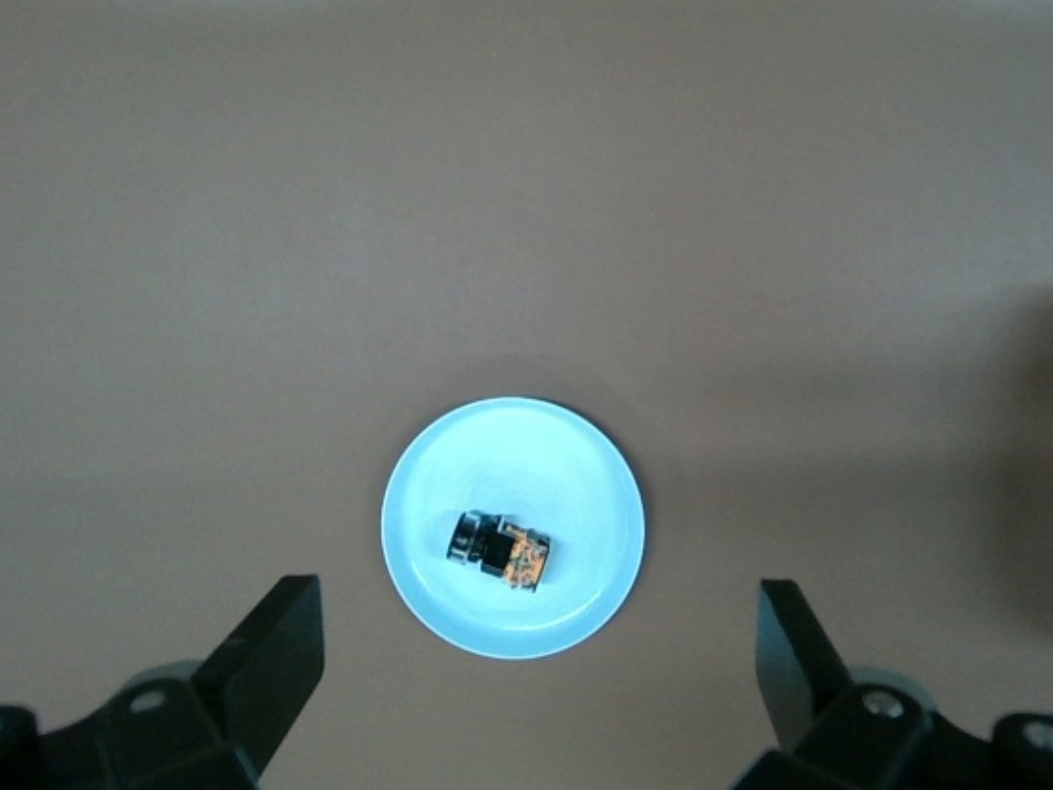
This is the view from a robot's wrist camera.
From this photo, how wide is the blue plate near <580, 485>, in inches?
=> 7.3 in
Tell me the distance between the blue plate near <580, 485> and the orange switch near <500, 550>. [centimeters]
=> 7.2 cm
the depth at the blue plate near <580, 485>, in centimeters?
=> 52.9 cm
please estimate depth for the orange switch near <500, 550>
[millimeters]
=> 506 mm
